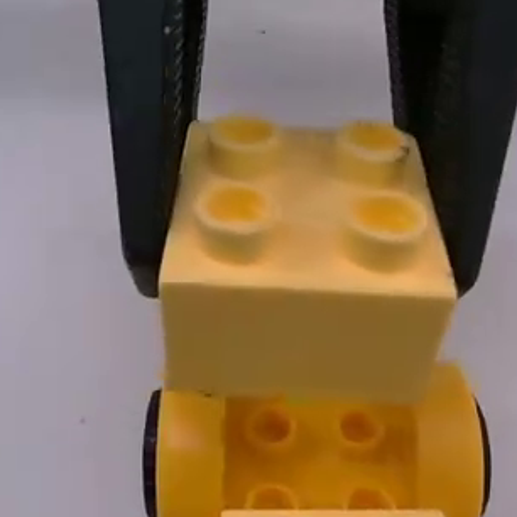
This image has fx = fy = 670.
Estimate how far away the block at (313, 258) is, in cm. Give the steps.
True size ≈ 3.1 cm
Edge pixels: (165, 254), (449, 263)
Size in the image = √((449 - 165)² + (263 - 254)²) = 284 px
Depth = focal length × true size / size in the image = 670 × 3.1 / 284 = 7.3 cm
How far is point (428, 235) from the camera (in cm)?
7.6
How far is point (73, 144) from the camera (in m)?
0.230
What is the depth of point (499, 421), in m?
0.152
